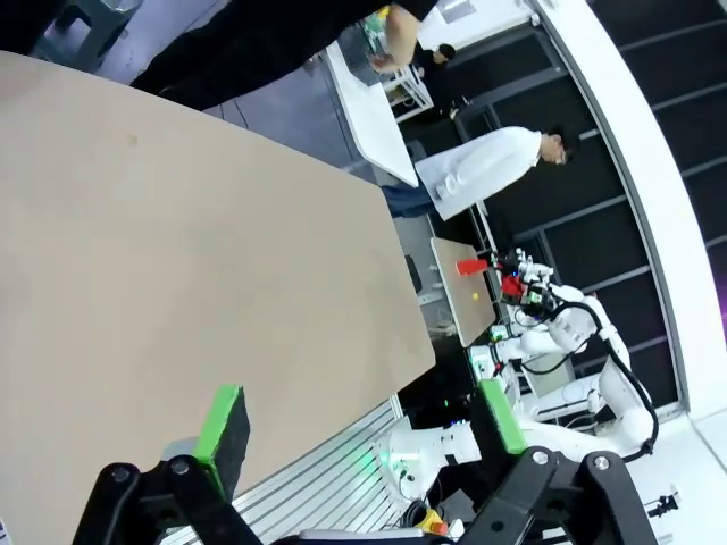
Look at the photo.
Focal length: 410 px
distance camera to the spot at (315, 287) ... 0.79 m
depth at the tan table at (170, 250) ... 0.51 m
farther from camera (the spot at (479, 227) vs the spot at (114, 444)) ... the spot at (479, 227)
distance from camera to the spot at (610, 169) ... 3.28 m
